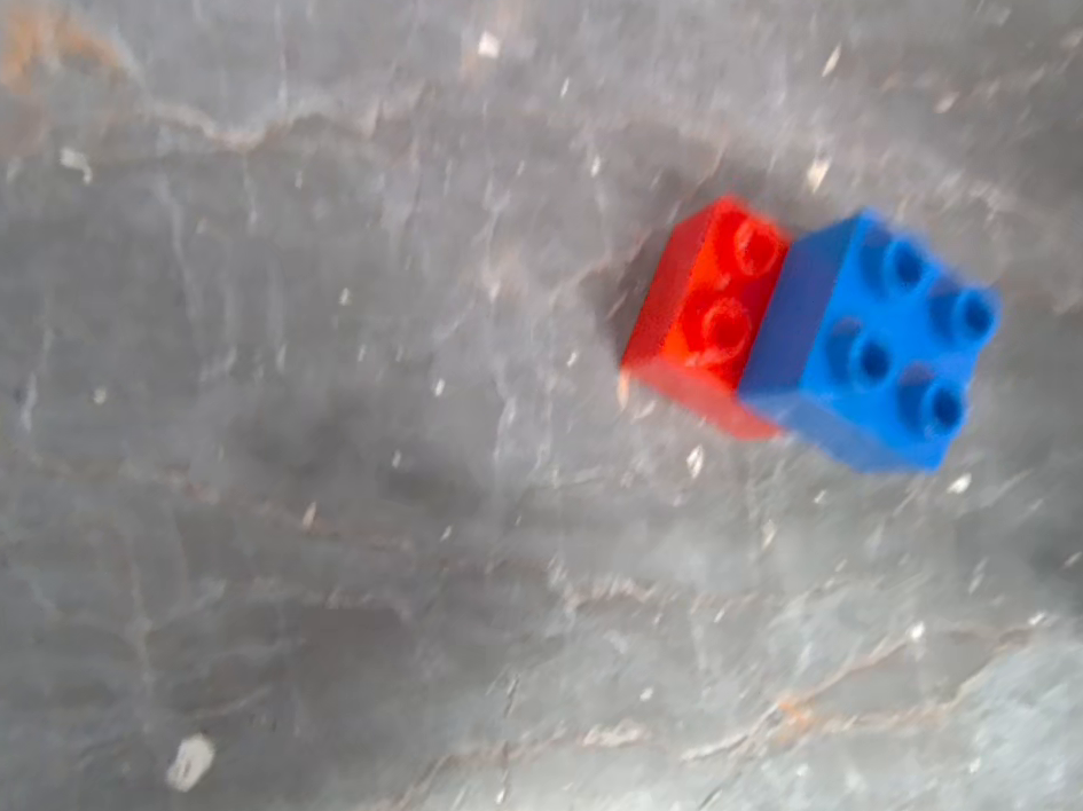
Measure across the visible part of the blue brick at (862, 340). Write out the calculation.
Real size ~ 3.6 cm
Edge pixels: (774, 291), (967, 399)
Size in pixels = sqrt((967 - 774)**2 + (399 - 291)**2) = 221 px
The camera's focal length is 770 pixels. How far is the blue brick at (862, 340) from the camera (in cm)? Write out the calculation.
Distance = focal length * real size / size in pixels = 770 * 3.6 / 221 = 12.5 cm
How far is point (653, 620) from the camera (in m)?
0.156
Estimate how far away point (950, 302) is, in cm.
12.8
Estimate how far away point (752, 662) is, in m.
0.163
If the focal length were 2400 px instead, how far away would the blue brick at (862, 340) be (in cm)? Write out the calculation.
Distance = focal length * real size / size in pixels = 2400 * 3.6 / 221 = 39.1 cm
